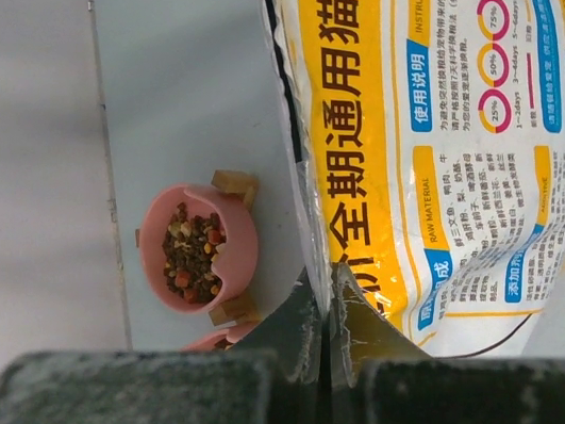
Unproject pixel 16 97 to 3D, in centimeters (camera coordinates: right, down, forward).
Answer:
(-30.3, -13.2, 56.1)

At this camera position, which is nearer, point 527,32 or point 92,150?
point 527,32

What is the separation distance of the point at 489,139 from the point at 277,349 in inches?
5.19

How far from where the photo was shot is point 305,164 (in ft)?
0.41

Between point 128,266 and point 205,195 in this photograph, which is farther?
point 128,266

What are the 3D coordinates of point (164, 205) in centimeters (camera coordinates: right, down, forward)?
(-12.0, -0.7, 48.9)

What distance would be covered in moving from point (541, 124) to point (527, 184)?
0.03 metres

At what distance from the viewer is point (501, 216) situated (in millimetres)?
169

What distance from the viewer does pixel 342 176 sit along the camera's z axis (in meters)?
0.14

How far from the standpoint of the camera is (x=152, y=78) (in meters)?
0.56

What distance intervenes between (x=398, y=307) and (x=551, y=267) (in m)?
0.10

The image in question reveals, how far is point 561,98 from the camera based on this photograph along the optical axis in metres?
0.19

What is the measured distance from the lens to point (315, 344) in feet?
0.27

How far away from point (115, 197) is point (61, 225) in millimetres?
73

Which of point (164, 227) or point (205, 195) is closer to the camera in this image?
point (205, 195)

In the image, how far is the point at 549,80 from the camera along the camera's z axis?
185mm

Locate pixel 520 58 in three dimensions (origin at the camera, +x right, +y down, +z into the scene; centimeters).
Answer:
(9.8, -6.4, 17.8)

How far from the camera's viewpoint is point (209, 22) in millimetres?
508

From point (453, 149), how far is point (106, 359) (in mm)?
151

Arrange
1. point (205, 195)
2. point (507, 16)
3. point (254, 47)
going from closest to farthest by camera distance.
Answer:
point (507, 16), point (205, 195), point (254, 47)

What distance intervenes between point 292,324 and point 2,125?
56.3 centimetres

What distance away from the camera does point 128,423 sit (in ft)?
0.10

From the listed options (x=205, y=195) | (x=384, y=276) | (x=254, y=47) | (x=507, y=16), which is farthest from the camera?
(x=254, y=47)
